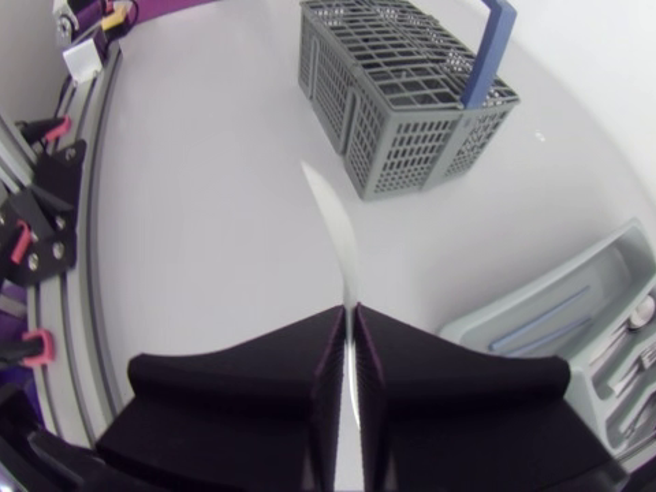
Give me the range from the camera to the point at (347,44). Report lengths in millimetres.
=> 227 mm
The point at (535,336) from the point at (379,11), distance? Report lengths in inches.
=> 15.0 in
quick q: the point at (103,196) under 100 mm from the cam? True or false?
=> false
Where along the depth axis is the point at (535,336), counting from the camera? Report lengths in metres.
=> 0.249 m
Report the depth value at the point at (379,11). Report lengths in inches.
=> 10.5 in
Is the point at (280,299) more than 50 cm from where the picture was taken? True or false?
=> false
